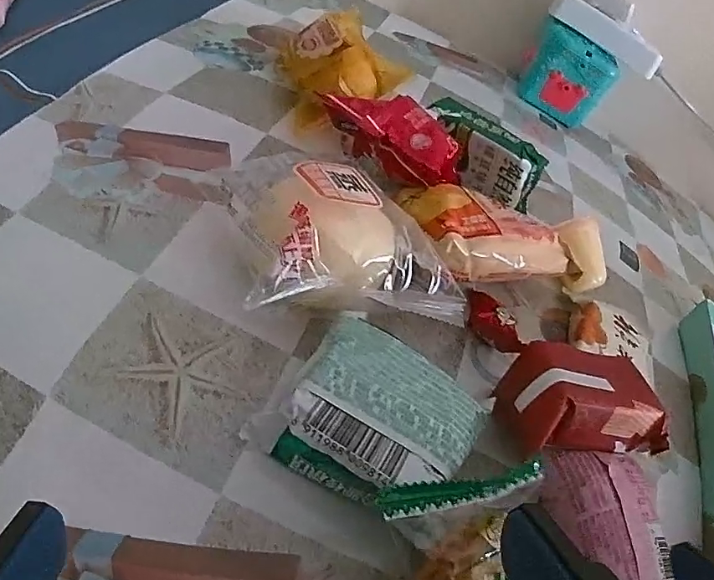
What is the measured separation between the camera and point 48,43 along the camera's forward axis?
0.275 metres

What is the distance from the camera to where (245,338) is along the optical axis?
0.187m

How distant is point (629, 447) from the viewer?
185mm

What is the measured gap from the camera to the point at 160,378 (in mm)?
164

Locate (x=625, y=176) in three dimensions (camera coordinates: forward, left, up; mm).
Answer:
(460, -272, 120)

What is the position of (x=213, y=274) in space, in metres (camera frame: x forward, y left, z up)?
(0.201, 0.057, 0.007)

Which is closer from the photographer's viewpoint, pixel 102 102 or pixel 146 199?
pixel 146 199

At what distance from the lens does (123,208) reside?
20.5 centimetres

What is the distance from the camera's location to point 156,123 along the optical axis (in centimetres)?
25.0

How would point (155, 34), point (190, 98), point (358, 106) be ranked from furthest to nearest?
1. point (155, 34)
2. point (190, 98)
3. point (358, 106)

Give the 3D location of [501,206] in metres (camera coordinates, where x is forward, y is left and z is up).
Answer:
(0.245, -0.072, 0.042)

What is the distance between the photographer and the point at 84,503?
0.421ft

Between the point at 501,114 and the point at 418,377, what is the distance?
1.067ft

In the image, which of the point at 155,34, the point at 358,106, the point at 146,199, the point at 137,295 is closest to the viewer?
the point at 137,295

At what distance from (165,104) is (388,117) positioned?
0.126 m

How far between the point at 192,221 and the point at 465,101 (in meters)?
0.281

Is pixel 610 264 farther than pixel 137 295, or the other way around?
pixel 610 264

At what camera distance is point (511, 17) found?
47.4 cm

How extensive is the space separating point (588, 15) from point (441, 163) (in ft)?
1.051

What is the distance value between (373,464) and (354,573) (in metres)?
0.040

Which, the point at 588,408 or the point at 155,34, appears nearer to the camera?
the point at 588,408

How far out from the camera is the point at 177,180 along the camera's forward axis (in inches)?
8.95

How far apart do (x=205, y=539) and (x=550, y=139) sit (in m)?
0.423
